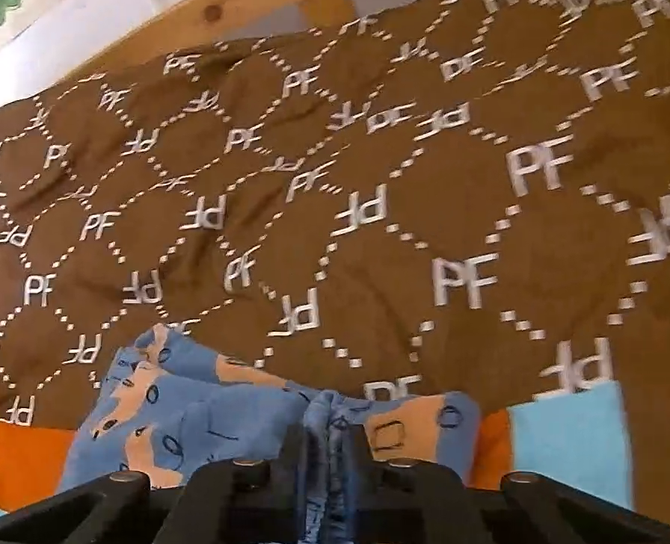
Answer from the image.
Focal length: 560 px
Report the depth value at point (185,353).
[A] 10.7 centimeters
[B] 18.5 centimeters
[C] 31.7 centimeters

[C] 31.7 centimeters

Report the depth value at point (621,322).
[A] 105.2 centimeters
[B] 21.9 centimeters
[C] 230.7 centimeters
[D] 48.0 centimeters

[B] 21.9 centimeters

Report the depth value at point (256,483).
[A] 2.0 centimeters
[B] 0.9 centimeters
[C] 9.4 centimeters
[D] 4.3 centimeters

[C] 9.4 centimeters

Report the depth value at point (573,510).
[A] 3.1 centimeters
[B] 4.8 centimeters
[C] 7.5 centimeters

[C] 7.5 centimeters

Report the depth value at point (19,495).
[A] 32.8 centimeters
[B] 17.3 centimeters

[A] 32.8 centimeters

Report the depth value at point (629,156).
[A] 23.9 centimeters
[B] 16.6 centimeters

[A] 23.9 centimeters

